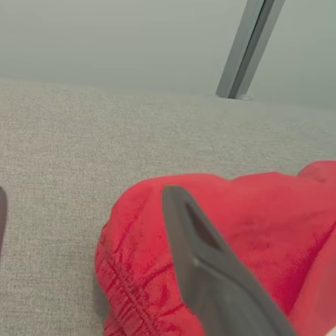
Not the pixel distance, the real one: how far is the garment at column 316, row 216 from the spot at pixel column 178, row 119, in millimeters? 202 mm
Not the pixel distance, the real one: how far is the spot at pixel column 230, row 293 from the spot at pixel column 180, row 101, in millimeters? 364 mm
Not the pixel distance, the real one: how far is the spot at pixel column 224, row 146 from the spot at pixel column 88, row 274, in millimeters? 187 mm
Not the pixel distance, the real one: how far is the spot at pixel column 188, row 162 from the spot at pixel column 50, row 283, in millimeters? 155 mm
